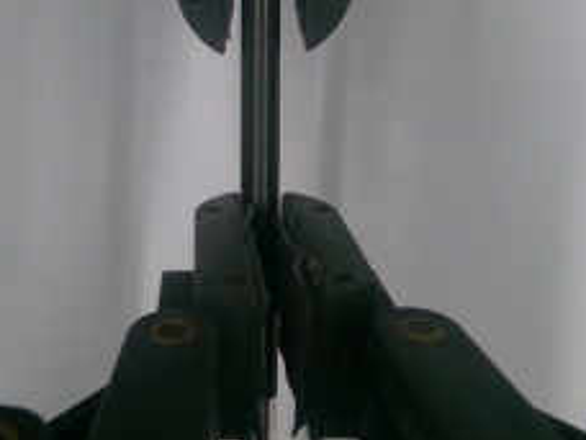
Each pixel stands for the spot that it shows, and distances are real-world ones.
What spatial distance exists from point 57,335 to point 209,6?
135 millimetres

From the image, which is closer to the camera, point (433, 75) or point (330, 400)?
point (330, 400)

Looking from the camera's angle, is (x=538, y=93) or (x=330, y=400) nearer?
(x=330, y=400)

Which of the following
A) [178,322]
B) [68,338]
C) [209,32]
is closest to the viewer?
[178,322]

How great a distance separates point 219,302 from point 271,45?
4.6 centimetres

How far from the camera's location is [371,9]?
194 millimetres

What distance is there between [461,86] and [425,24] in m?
0.024

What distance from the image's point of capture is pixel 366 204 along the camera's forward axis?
0.197m

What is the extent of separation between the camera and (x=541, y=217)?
204 mm

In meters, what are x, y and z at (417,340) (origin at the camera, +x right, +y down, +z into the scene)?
(0.015, 0.015, 0.071)

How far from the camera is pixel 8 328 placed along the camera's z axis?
0.605 feet

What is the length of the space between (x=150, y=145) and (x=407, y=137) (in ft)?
0.288

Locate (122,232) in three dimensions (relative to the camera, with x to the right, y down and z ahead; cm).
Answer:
(-5.9, 0.4, 18.7)

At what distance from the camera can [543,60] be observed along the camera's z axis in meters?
0.201

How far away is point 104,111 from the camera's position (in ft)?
0.607

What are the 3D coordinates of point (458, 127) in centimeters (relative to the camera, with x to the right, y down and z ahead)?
(5.5, -3.2, 19.9)

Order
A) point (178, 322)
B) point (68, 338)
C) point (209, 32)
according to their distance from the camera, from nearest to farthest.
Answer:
point (178, 322)
point (209, 32)
point (68, 338)

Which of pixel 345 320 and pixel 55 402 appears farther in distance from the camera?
pixel 55 402

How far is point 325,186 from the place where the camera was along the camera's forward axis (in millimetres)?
195

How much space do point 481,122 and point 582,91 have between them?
1.39 inches

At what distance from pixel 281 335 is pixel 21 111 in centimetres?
14.0

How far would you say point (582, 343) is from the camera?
207mm

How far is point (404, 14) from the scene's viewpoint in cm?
19.5
